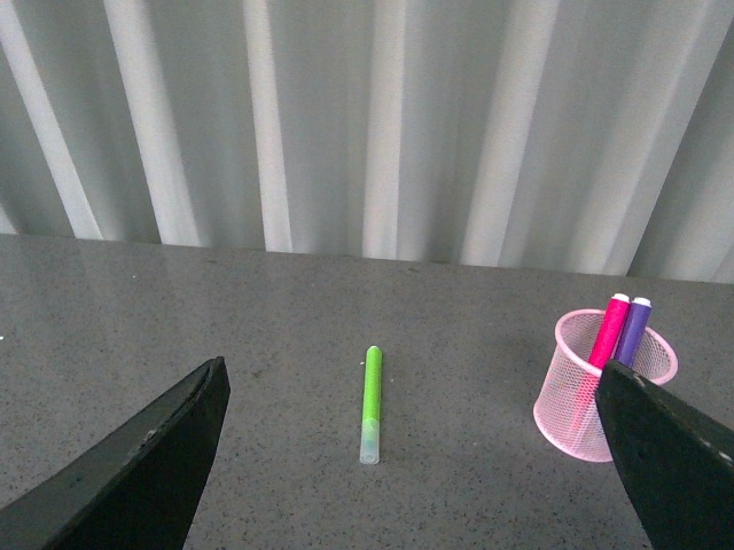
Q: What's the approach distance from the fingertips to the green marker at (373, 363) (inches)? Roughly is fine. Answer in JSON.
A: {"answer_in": 11}
